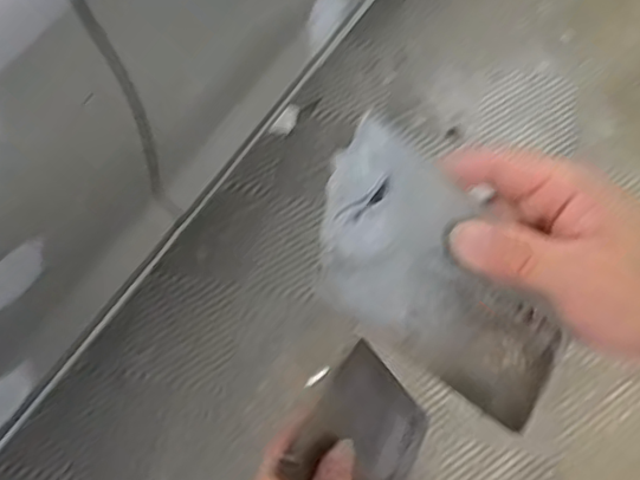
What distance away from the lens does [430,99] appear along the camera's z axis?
59.37 inches

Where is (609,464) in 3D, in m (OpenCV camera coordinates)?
(0.512, 0.396, 1.250)

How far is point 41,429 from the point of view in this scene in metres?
1.193

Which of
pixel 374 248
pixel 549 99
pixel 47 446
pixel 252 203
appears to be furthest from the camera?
pixel 549 99

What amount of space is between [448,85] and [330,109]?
0.870ft

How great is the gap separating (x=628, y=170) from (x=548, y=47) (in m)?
0.328

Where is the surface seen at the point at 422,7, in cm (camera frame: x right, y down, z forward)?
(22.6, -51.1, 154.1)

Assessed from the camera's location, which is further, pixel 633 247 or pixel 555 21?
pixel 555 21

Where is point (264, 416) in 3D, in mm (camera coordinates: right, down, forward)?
(-102, 322, 1272)

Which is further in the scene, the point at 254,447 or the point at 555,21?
the point at 555,21

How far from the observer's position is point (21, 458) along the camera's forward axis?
116.8cm

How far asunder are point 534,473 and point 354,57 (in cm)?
90.2

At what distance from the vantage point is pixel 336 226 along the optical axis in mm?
259

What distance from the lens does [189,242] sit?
1287mm

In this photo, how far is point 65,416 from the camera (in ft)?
3.984

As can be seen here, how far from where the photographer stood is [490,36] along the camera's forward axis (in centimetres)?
157.5

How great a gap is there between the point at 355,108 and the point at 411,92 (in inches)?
5.01

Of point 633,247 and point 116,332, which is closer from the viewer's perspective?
point 633,247

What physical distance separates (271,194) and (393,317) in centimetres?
111.2

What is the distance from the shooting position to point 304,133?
1.427 m

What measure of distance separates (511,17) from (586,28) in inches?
6.94

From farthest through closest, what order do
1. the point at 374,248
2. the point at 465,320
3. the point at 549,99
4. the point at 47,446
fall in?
1. the point at 549,99
2. the point at 47,446
3. the point at 465,320
4. the point at 374,248

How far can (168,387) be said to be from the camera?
4.149ft
